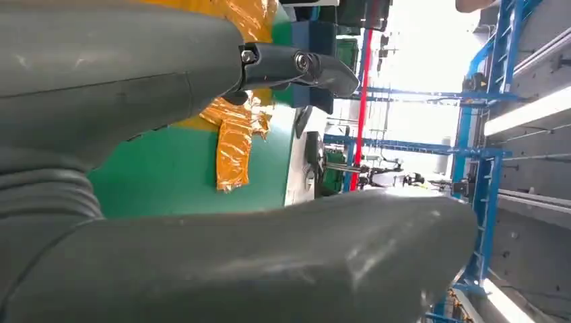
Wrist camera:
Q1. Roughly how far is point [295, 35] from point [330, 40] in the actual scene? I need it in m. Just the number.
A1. 0.105

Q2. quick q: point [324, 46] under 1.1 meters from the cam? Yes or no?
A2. yes

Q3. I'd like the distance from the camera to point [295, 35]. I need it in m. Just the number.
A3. 0.838

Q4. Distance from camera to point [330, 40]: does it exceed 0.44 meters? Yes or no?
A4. yes

